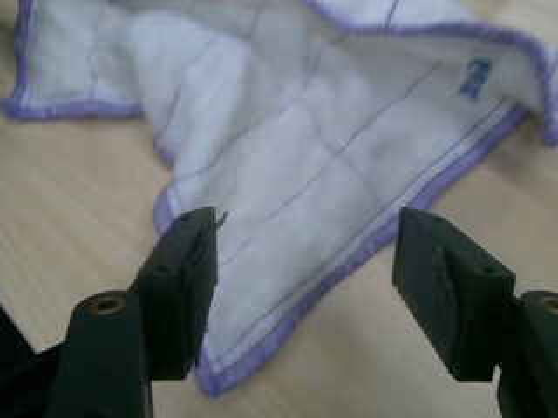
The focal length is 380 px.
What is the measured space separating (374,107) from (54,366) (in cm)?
16.2

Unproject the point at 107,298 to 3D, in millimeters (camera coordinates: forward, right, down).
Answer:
(66, -30, 16)

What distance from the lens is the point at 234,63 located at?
167 mm

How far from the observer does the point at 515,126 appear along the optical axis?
175 mm

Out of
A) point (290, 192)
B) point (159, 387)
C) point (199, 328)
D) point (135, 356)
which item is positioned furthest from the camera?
point (290, 192)

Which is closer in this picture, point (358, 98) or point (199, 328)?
point (199, 328)

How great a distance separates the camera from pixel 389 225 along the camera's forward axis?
0.15 meters

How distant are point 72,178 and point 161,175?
0.04 m

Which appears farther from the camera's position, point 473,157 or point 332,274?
point 473,157

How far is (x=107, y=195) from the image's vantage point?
16.3 centimetres

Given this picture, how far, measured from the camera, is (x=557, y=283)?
14.6cm

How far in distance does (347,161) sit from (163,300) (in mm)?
119

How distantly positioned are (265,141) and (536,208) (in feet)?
0.38

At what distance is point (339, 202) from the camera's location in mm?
160

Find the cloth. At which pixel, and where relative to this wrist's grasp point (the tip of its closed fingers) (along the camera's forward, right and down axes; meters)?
[321,131], offset (0.062, 0.013, -0.042)

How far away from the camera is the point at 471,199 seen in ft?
0.53

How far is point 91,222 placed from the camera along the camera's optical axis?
0.518 ft

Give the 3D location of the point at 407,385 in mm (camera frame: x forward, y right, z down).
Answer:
(131, 44, 61)
